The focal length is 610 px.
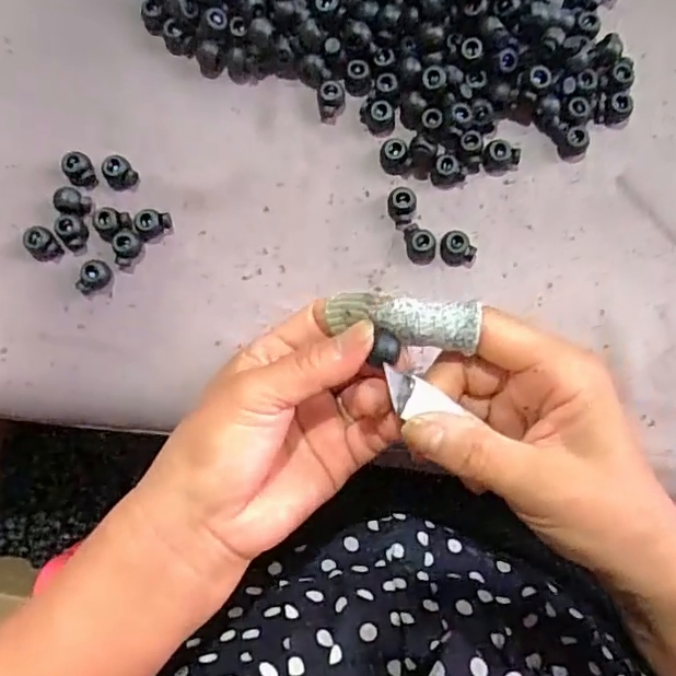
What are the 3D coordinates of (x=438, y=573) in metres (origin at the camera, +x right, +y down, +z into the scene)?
(0.054, 0.126, 0.327)

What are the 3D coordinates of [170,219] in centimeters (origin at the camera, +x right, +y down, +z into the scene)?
(-9.5, -6.7, 34.5)

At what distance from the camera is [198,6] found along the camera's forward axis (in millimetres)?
342

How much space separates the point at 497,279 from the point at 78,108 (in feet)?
0.86

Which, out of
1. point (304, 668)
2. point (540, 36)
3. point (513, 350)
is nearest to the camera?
point (513, 350)

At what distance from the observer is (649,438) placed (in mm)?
327

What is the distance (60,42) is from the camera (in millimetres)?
366

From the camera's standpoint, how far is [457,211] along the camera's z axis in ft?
1.13

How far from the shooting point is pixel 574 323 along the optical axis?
13.14 inches

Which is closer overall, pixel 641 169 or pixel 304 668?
pixel 304 668

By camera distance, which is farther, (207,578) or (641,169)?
(641,169)

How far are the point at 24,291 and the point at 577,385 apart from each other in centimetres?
29.2

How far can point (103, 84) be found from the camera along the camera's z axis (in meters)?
0.36

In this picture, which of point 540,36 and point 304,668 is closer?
point 304,668

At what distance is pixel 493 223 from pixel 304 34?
0.15 metres

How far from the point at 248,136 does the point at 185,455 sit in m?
0.19

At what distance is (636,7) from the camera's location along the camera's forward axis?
0.36 meters

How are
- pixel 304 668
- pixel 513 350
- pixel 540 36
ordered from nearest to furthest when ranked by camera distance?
pixel 513 350 → pixel 304 668 → pixel 540 36

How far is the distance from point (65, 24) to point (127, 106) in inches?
2.67

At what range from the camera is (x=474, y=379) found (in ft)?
0.86

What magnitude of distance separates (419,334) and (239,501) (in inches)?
3.97

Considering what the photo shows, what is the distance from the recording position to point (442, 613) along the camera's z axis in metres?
0.30

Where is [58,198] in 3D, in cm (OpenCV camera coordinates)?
(-15.5, -7.7, 33.8)
